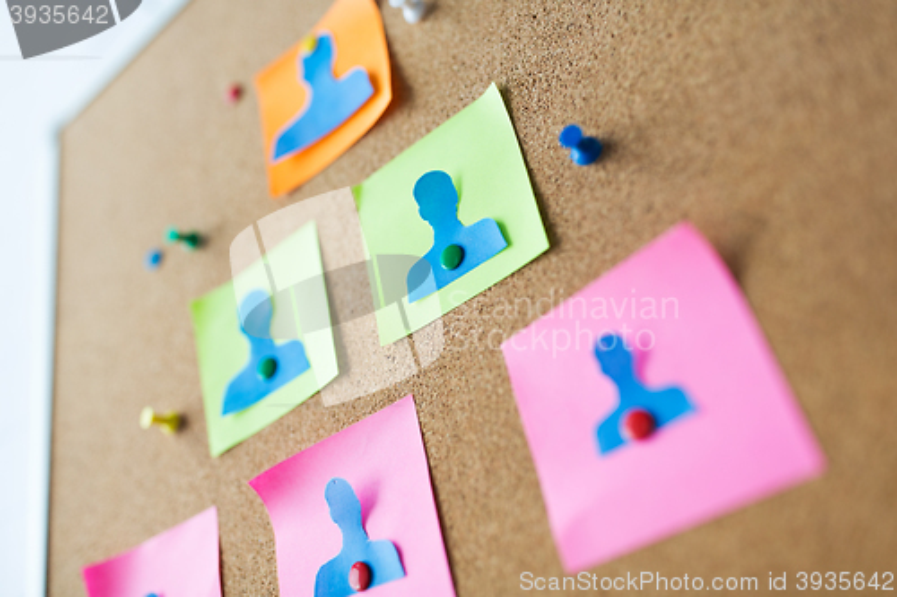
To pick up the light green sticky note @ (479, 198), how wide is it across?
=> 65mm
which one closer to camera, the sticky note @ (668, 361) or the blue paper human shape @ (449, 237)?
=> the sticky note
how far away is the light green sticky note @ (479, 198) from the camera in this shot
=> 244mm
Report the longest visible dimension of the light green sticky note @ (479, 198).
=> 97mm
